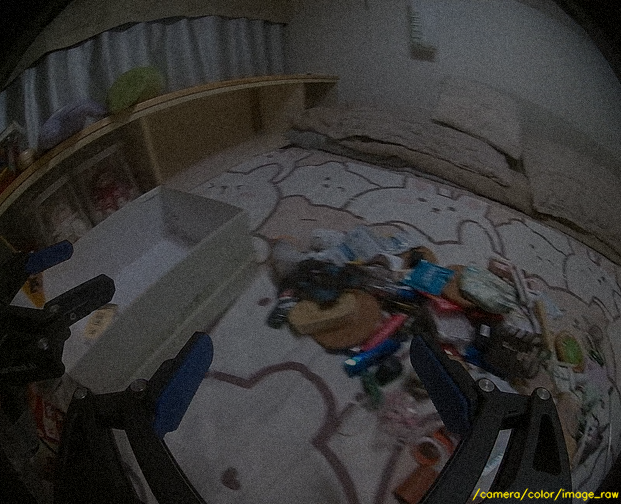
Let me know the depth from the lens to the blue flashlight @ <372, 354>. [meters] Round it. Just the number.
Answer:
0.28
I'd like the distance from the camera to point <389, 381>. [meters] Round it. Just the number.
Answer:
0.26
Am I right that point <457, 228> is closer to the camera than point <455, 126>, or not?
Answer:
yes
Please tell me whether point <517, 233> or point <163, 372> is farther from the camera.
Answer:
point <517, 233>
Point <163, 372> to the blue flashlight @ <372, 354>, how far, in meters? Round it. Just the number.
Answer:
0.25
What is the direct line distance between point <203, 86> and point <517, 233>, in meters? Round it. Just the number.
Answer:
0.93
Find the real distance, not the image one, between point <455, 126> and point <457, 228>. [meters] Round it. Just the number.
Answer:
0.50
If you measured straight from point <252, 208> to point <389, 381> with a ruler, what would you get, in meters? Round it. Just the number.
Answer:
0.47
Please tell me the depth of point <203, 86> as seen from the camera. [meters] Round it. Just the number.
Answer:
0.46
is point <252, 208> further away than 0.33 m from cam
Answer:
yes
